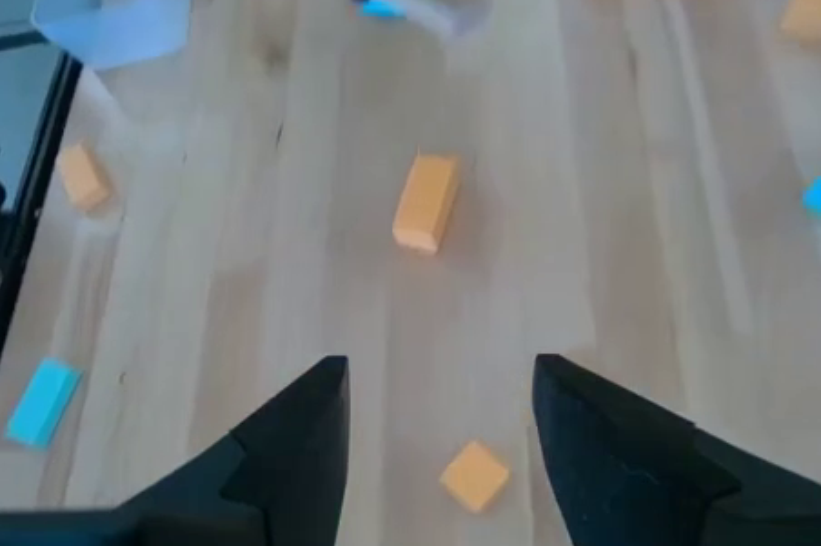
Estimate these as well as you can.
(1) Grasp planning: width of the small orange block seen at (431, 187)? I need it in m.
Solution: 0.034
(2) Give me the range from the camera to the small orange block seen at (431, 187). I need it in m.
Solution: 0.418
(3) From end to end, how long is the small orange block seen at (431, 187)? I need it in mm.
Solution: 69
